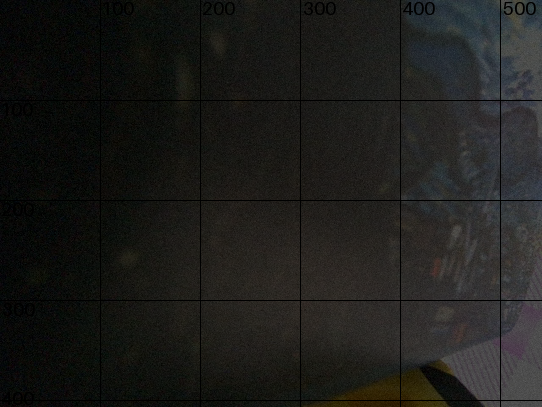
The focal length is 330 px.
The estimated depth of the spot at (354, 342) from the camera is two inches.
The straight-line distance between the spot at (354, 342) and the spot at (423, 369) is one inch.
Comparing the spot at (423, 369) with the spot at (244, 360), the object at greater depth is the spot at (423, 369).
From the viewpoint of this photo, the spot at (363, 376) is two inches away.
